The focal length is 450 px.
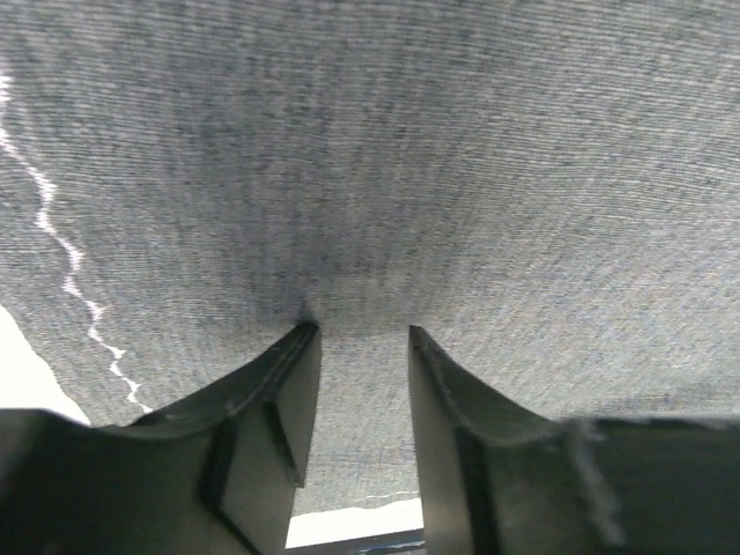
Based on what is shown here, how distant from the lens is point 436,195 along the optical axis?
0.358 ft

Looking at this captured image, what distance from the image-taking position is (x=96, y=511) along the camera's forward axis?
0.04 m

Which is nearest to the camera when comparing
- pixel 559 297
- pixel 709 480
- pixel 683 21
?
pixel 709 480

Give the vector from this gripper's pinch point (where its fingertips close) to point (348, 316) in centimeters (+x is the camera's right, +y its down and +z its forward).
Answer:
(-0.4, -0.5, -0.6)

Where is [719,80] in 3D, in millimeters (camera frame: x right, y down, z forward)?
(74, -43, 96)

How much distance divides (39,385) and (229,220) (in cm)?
9.9

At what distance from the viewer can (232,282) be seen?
0.12 metres

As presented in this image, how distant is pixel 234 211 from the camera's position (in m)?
0.10

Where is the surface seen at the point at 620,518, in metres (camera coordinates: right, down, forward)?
(0.016, 0.016, 0.029)

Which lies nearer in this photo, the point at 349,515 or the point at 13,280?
the point at 13,280

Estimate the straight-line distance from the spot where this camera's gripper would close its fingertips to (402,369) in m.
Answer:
0.04

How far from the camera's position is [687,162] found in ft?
0.37

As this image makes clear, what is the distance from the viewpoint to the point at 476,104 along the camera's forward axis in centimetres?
9.1

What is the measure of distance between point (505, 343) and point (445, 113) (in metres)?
0.11

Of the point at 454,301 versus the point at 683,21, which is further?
the point at 454,301

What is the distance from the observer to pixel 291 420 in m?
0.11

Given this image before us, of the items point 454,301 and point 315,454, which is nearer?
point 454,301

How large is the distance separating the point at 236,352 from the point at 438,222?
0.261 ft

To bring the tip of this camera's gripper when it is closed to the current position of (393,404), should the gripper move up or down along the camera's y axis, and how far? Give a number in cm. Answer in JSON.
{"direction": "down", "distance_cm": 3.9}

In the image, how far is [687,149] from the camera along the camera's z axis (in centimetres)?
11.0

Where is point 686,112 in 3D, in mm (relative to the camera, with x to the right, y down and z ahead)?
(70, -38, 101)

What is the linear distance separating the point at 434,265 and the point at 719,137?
3.01 inches

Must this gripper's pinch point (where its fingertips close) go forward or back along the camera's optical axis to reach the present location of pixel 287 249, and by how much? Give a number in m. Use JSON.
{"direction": "back", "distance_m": 0.034}

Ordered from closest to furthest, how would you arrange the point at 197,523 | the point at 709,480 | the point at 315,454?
the point at 709,480, the point at 197,523, the point at 315,454

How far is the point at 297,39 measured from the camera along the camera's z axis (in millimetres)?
76

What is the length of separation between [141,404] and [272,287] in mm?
84

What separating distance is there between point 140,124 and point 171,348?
0.08 m
